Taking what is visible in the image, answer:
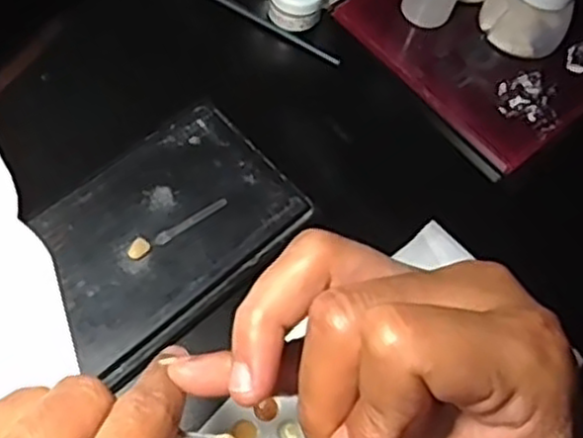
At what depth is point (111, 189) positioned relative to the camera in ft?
1.19

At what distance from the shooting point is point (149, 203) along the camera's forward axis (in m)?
0.36

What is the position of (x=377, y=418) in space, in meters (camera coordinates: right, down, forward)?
(0.022, 0.052, 0.203)

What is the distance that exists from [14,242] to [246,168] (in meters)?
0.12

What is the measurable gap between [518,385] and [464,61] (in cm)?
28.2

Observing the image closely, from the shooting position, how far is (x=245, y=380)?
0.699 ft

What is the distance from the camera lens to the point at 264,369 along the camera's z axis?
21.4 centimetres

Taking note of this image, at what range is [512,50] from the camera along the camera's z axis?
1.439ft

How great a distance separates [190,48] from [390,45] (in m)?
0.12

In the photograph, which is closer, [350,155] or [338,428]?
[338,428]

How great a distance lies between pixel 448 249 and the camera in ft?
1.24

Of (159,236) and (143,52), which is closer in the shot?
(159,236)

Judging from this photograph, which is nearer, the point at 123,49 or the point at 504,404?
the point at 504,404

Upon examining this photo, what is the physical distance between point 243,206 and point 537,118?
18.1 cm

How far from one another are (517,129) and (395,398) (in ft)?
0.87

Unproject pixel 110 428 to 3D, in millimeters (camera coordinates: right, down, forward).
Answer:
(-53, 59, 213)

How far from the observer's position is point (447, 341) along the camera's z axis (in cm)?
19.1

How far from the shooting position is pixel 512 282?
0.22 meters

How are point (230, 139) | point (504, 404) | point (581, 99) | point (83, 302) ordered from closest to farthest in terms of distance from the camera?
point (504, 404), point (83, 302), point (230, 139), point (581, 99)

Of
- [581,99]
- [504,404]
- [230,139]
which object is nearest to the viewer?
[504,404]

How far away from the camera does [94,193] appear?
0.36 meters

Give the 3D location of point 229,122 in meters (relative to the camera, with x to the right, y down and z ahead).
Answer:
(-0.035, -0.055, 0.397)

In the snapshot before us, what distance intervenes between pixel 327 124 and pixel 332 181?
0.04m
